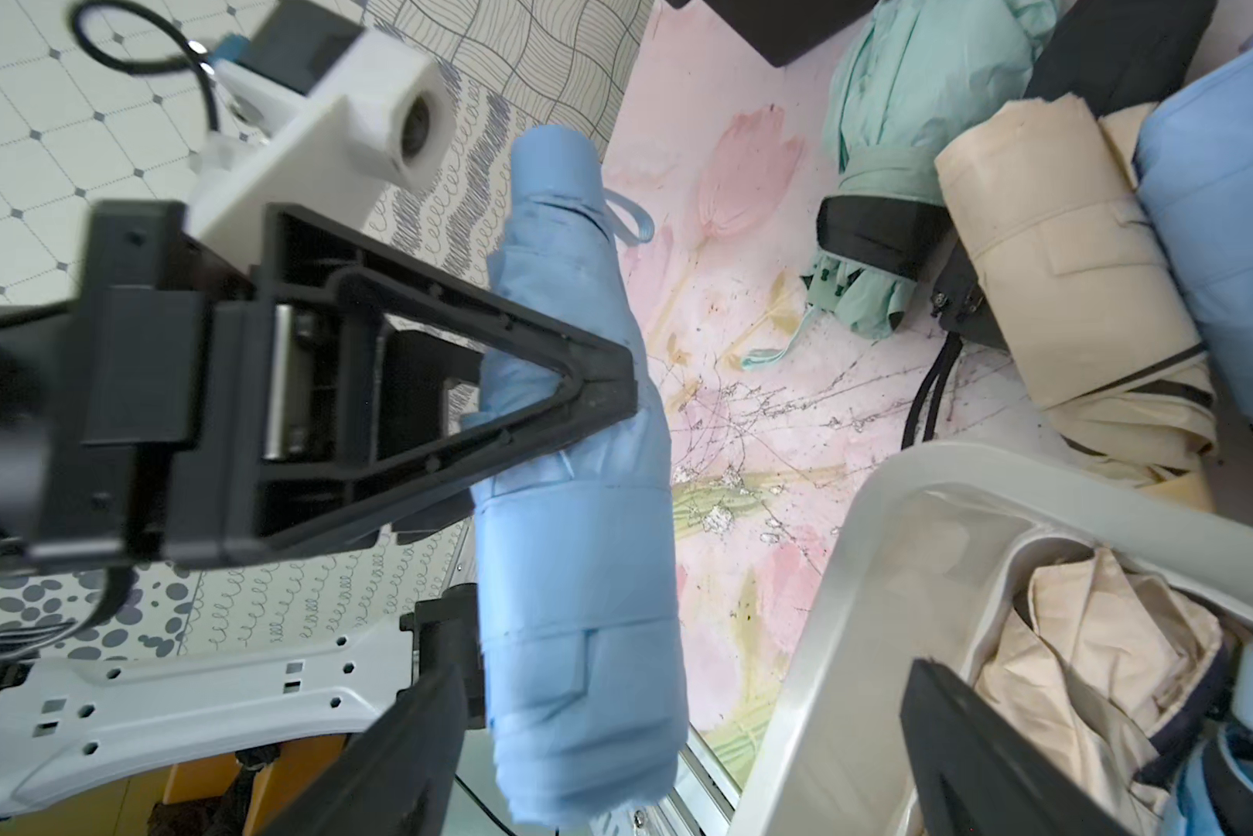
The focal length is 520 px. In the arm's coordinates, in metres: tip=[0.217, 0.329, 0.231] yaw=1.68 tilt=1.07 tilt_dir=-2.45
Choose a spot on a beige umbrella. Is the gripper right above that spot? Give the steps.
Beige umbrella: pixel (1037, 175)
Going straight down, the gripper lands at: (990, 652)
Error right in the image ≈ 0.060 m
Error up in the image ≈ 0.150 m
Image right, in the arm's axes = (cos(yaw), sin(yaw)) = (cos(1.68), sin(1.68)) = (-0.109, 0.994)
Image up, in the arm's axes = (-sin(yaw), cos(yaw)) = (-0.994, -0.109)
Move = error right × image right + error up × image up = 0.060 × (-0.109, 0.994) + 0.150 × (-0.994, -0.109) = (-0.156, 0.043) m
Goal = tip + move = (0.217, 0.329) + (-0.156, 0.043) = (0.061, 0.372) m
Distance to move = √((-0.156)² + 0.043²) = 0.162 m
Lined up (within 0.02 m)? 0.162 ≥ 0.02, so no
